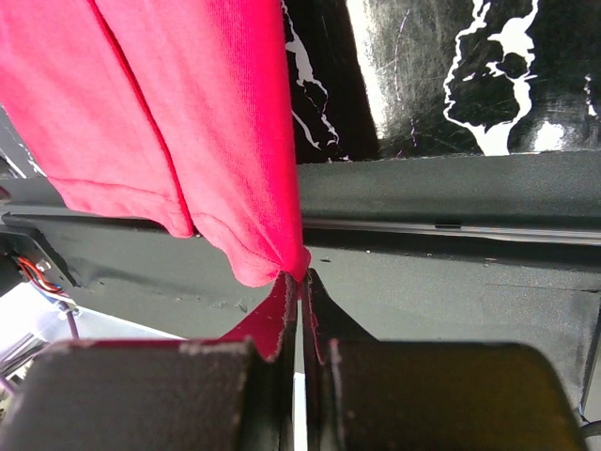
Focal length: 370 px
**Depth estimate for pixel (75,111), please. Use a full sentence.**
The scene depth at pixel (75,111) is 190 millimeters.

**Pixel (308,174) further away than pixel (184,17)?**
Yep.

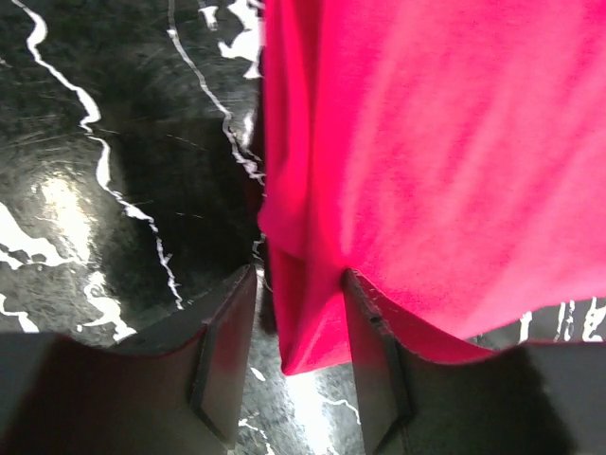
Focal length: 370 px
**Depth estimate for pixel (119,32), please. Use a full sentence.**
The scene depth at pixel (119,32) is 110 millimeters.

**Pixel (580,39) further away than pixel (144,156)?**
Yep.

